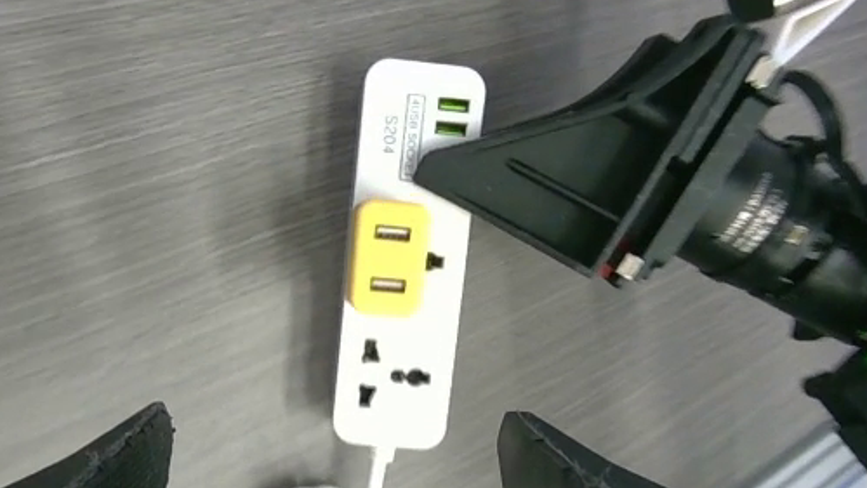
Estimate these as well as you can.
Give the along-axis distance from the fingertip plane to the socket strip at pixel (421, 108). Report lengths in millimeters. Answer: Roughly 163 mm.
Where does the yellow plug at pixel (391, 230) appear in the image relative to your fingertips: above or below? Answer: Above.
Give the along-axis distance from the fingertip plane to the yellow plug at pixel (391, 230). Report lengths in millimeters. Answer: Roughly 99 mm.
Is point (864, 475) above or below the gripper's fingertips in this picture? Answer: Below.
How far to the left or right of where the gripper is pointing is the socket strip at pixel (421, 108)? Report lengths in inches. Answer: 1.2 in right.
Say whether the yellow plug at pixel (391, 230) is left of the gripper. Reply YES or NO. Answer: NO.
